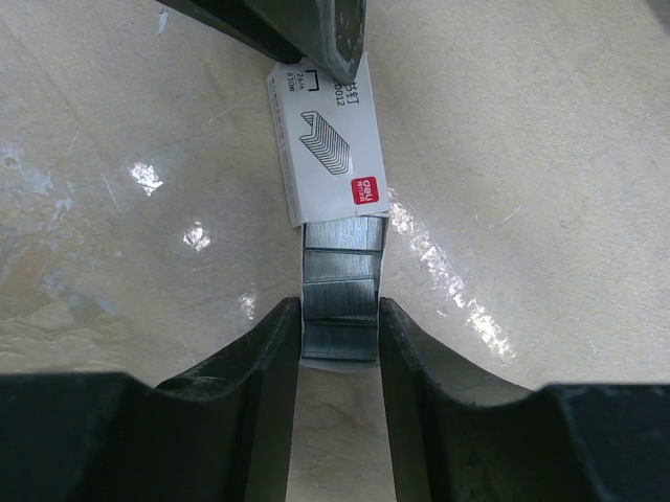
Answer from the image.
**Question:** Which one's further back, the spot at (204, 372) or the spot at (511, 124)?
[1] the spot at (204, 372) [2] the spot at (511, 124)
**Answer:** 2

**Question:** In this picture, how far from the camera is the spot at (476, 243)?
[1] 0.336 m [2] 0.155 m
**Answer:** 2

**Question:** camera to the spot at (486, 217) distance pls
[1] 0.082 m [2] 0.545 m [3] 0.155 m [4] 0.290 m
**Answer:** 3

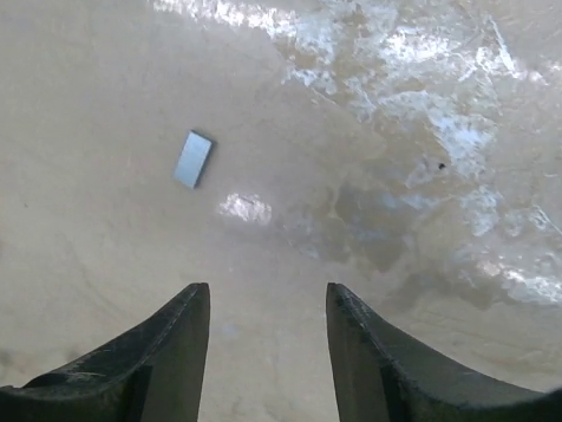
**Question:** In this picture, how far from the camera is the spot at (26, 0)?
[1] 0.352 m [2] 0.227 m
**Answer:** 2

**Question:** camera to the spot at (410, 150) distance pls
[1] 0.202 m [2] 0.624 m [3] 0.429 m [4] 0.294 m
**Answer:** 1

